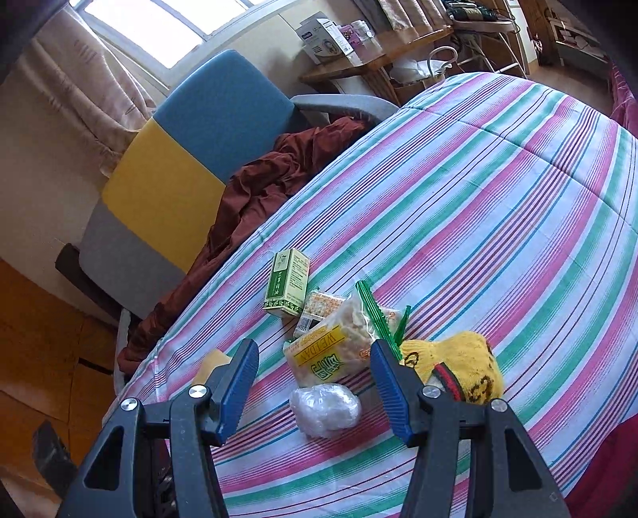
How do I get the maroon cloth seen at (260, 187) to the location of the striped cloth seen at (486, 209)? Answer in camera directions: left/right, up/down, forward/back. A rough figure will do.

28 centimetres to the right, 14 centimetres down and 33 centimetres back.

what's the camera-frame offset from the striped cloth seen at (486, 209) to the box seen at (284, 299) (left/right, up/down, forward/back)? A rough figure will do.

19 centimetres to the left, 9 centimetres down and 6 centimetres forward.

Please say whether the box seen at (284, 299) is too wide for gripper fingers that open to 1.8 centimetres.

Yes.

